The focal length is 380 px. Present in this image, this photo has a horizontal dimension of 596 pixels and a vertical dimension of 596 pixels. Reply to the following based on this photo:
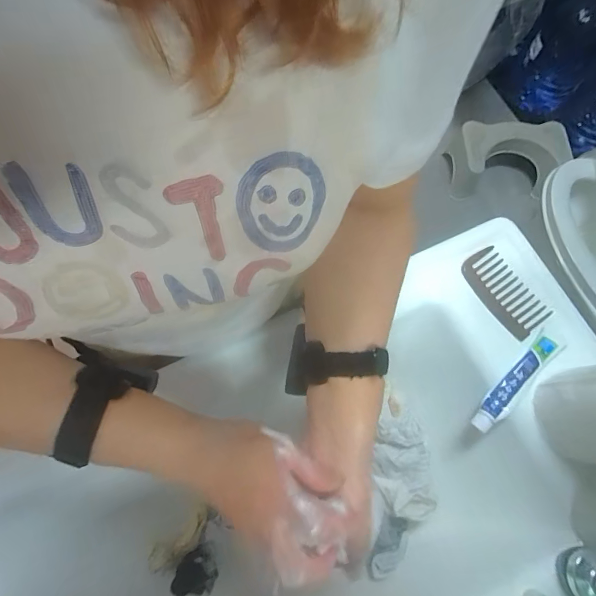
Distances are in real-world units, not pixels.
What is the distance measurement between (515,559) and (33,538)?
22.35 inches

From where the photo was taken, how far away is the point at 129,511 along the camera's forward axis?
564 millimetres

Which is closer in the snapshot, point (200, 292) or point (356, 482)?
point (200, 292)

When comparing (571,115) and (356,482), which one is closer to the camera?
(356,482)

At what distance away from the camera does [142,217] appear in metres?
0.155

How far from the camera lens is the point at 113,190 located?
0.144 m

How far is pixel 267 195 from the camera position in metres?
0.163

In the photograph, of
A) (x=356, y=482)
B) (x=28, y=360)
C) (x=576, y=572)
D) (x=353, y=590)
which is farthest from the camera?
(x=353, y=590)

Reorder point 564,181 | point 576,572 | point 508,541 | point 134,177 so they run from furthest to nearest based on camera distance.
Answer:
1. point 564,181
2. point 508,541
3. point 576,572
4. point 134,177

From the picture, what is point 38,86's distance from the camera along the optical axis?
121mm

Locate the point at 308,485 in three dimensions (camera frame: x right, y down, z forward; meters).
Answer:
(0.008, 0.144, 0.290)

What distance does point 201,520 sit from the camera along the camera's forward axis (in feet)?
1.705

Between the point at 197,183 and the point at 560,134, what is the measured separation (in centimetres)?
179.1

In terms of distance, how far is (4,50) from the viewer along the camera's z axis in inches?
4.47

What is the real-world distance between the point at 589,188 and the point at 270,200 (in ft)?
4.098

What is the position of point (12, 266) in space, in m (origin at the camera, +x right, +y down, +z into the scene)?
(-0.113, -0.012, 0.149)

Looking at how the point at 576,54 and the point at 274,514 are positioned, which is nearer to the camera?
the point at 274,514

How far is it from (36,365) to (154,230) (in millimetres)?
181

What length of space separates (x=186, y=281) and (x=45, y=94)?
8.7cm

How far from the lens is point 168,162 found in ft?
0.467

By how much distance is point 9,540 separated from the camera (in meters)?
0.436

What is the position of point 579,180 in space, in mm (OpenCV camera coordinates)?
(805, -335, 1079)
